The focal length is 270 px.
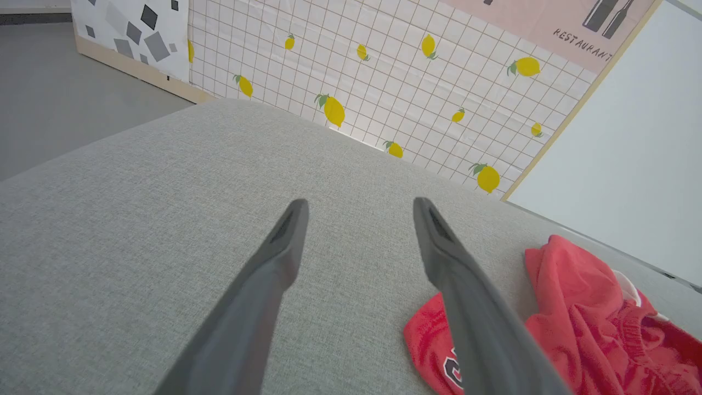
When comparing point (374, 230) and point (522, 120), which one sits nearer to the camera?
point (374, 230)

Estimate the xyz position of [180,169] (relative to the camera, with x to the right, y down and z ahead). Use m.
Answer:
(-0.165, -0.017, 0.260)

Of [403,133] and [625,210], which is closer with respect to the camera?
[403,133]

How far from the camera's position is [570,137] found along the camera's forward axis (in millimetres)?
969

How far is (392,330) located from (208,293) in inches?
5.17

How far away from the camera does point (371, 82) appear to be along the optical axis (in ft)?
2.820

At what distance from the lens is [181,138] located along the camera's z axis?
305mm

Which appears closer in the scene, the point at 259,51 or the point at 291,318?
the point at 291,318

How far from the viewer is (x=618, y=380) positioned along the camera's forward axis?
0.178 meters

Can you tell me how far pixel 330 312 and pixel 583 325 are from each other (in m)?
0.187

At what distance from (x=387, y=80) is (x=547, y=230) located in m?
0.625

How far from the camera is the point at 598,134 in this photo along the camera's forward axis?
3.083 ft

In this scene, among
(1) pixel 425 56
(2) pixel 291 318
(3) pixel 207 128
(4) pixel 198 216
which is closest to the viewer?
(2) pixel 291 318

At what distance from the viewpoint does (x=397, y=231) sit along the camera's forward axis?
277 mm

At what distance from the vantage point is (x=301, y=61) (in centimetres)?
87.4

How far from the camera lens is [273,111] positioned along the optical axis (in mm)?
447

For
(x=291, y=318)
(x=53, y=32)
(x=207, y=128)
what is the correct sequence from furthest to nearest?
(x=53, y=32) > (x=207, y=128) > (x=291, y=318)

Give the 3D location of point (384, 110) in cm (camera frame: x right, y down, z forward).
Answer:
(11.6, -25.3, 89.4)

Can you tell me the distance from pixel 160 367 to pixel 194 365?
0.416ft

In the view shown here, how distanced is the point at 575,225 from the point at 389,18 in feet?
3.742

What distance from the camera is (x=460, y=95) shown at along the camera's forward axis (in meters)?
0.816

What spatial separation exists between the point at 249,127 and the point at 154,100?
897mm

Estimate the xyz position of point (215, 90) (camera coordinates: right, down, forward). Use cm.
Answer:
(-50.1, -35.8, 99.8)
